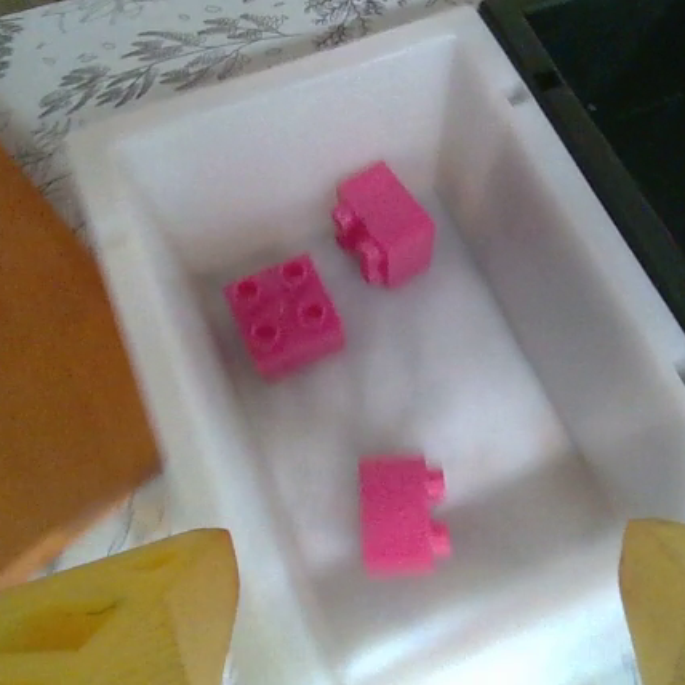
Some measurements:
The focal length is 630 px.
[request] After a quarter turn to the right, which edge would the white bin near <588, 359> be closer to, the top or bottom?
[reply] Bottom.
[request] In a 1x2 grid whose cells are indexed by decreasing x, which cell contains the white bin near <588, 359>, column 0 or column 1?
[reply] Column 0.
